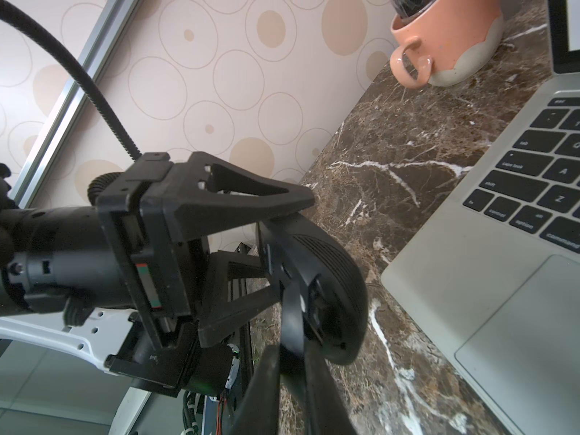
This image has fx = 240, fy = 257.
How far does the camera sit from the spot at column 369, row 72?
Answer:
Maybe 55.0 cm.
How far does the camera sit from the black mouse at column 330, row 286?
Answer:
Maybe 10.4 cm.
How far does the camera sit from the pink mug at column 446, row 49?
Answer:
Maybe 25.8 cm.
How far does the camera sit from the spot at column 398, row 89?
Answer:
Maybe 39.2 cm.
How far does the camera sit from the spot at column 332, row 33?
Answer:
Maybe 50.7 cm.
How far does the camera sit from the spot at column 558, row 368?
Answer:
Maybe 12.2 cm.
